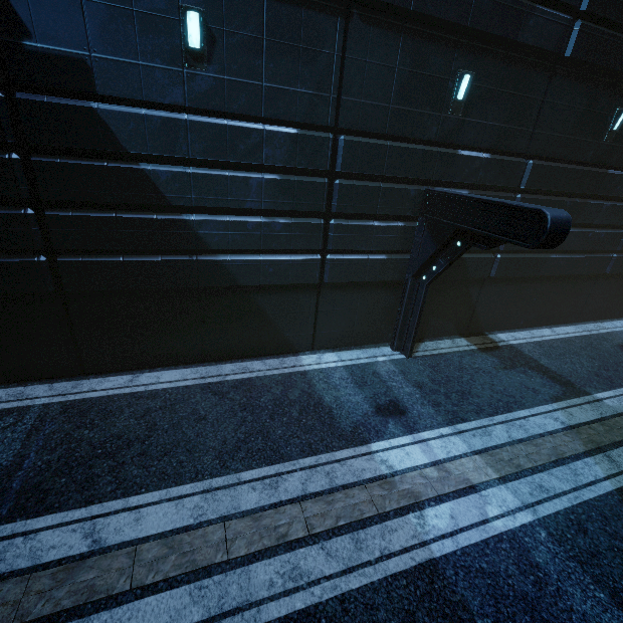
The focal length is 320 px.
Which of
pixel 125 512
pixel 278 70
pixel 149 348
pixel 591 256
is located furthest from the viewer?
pixel 591 256

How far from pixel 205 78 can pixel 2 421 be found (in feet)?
26.1

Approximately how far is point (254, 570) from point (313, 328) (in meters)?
5.95

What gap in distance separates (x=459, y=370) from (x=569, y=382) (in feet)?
10.8

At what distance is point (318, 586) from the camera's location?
14.8ft

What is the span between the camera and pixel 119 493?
17.9 feet

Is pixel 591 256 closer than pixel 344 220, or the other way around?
pixel 344 220

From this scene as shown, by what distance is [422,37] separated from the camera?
23.3 ft

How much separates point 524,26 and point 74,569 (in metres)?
13.5

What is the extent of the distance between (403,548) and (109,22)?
32.6 ft

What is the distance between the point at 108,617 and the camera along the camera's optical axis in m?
4.06

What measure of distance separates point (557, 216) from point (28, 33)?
9.38 metres

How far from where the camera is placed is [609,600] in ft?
15.2

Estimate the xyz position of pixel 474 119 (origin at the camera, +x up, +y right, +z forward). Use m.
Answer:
(5.02, 4.26, 8.32)

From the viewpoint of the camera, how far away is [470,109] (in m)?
8.16

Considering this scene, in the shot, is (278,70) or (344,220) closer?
(278,70)

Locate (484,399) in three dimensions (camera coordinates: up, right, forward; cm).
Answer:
(-234, 463, 855)

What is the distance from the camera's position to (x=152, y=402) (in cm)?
742

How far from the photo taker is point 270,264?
26.5ft

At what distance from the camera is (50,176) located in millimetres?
5985

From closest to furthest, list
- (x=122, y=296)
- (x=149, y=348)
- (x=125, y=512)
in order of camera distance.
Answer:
(x=125, y=512) → (x=122, y=296) → (x=149, y=348)

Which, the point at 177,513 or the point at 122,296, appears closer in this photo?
the point at 177,513

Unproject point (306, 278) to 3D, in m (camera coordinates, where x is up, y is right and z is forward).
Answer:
(0.87, -0.12, 8.56)
